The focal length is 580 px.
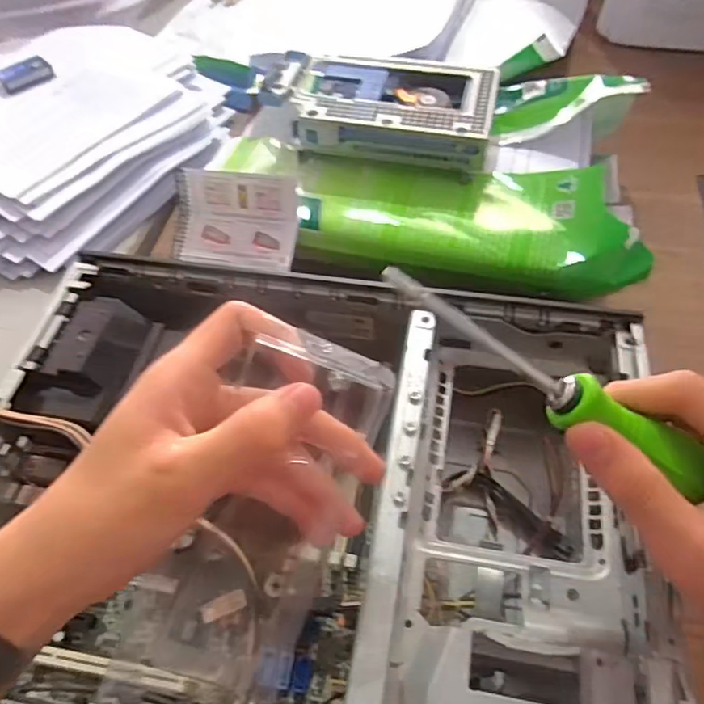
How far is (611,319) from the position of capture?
349mm

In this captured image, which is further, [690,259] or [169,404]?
[690,259]

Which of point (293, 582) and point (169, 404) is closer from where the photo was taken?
point (169, 404)

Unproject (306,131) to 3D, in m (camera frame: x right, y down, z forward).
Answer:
(-0.038, -0.186, 0.492)

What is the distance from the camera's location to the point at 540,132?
0.524 m

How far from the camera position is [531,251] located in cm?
44.3

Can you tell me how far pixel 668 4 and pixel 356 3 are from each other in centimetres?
42.0

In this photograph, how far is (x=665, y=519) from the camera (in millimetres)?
205

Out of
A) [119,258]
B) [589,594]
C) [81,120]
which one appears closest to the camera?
[589,594]

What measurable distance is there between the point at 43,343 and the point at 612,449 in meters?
0.320

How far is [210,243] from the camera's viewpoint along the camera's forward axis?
48.9cm

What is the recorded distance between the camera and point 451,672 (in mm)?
259

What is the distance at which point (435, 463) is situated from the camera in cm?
33.4

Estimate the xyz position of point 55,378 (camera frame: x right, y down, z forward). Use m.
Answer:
(-0.176, 0.016, 0.346)

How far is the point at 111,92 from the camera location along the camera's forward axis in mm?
614

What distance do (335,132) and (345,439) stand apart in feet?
1.069

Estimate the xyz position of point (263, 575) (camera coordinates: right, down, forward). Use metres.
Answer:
(-0.054, 0.136, 0.350)

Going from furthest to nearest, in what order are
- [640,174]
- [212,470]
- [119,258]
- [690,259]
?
[640,174]
[690,259]
[119,258]
[212,470]

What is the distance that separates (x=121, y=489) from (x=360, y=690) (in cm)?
13.3

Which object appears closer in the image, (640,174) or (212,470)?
(212,470)

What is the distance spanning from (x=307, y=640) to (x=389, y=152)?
372mm

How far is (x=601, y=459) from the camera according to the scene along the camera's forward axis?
21.0cm

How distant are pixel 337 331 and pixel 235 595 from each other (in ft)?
0.598
